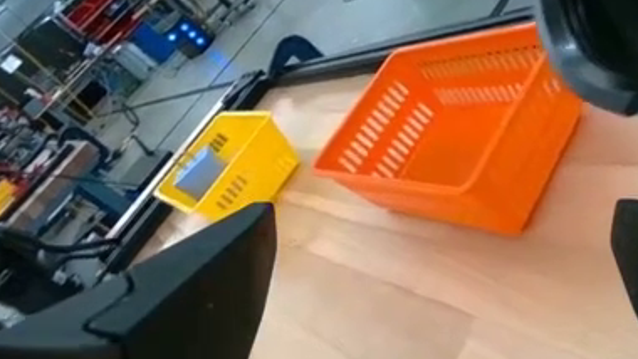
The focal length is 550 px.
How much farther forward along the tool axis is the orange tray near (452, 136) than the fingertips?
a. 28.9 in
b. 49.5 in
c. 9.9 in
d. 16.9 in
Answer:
c
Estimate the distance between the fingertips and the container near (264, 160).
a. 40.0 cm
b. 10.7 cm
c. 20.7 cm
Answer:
a
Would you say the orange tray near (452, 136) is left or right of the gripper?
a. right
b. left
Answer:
a
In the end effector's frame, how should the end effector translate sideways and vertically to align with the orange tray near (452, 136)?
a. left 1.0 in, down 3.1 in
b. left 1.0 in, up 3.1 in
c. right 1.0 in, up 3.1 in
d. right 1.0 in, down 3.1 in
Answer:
d
